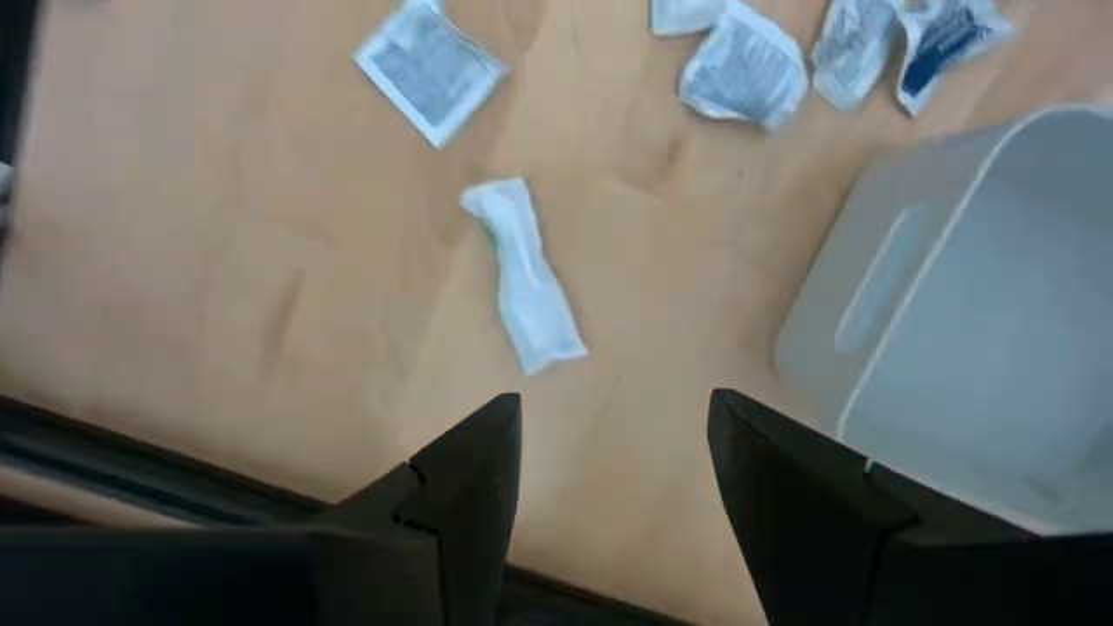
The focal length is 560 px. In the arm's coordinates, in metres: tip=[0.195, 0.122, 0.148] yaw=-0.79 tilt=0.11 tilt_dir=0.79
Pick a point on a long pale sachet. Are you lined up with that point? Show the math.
Long pale sachet: pixel (524, 298)
Spot straight below the gripper: (582, 276)
Offset right in the picture ≈ -0.026 m
Offset up in the picture ≈ -0.009 m
Picture right, in the arm's axes = (cos(yaw), sin(yaw)) = (cos(-0.79), sin(-0.79)) = (0.704, -0.710)
Picture up, in the arm's axes = (-sin(yaw), cos(yaw)) = (0.710, 0.704)
Move = offset right × picture right + offset up × picture up = -0.026 × (0.704, -0.710) + (-0.009) × (0.710, 0.704) = (-0.025, 0.012) m
Goal = tip + move = (0.195, 0.122) + (-0.025, 0.012) = (0.170, 0.134) m
Length of the move = √((-0.025)² + 0.012²) = 0.028 m
Lined up (within 0.02 m)? 0.028 ≥ 0.02, so no
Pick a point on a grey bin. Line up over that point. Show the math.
Grey bin: pixel (974, 313)
Spot straight below the gripper: (582, 276)
Offset right in the picture ≈ 0.189 m
Offset up in the picture ≈ -0.020 m
Picture right, in the arm's axes = (cos(yaw), sin(yaw)) = (cos(-0.79), sin(-0.79)) = (0.704, -0.710)
Picture up, in the arm's axes = (-sin(yaw), cos(yaw)) = (0.710, 0.704)
Move = offset right × picture right + offset up × picture up = 0.189 × (0.704, -0.710) + (-0.020) × (0.710, 0.704) = (0.119, -0.148) m
Goal = tip + move = (0.195, 0.122) + (0.119, -0.148) = (0.314, -0.026) m
Length of the move = √(0.119² + (-0.148)²) = 0.190 m
Already lined up (within 0.02 m)? 0.190 ≥ 0.02, so no
